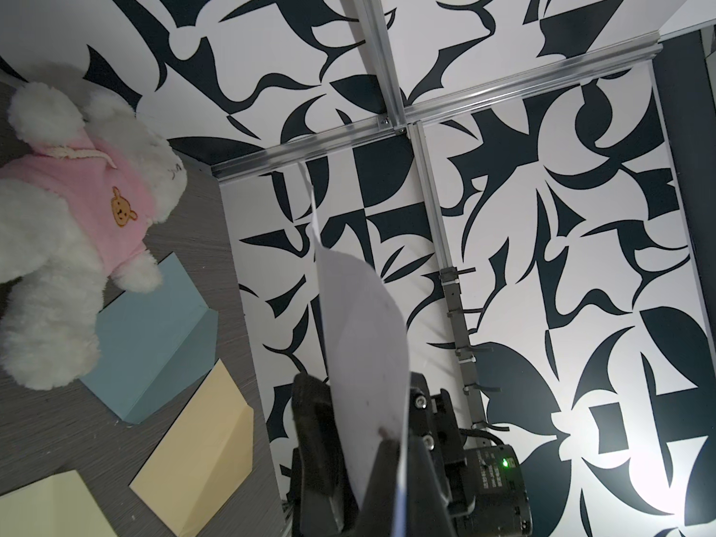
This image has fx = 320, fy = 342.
1. What's the z-distance of the paper at <200, 462> from the camera? Roughly is fine.
Close to 49 centimetres.
2. How long would the blue envelope at <158, 328> be if I held it up to a ruler? Roughly is fine.
About 21 centimetres, I think.
3. What's the range from the camera to the blue envelope at <158, 328>? Roughly is fine.
Depth: 47 centimetres.
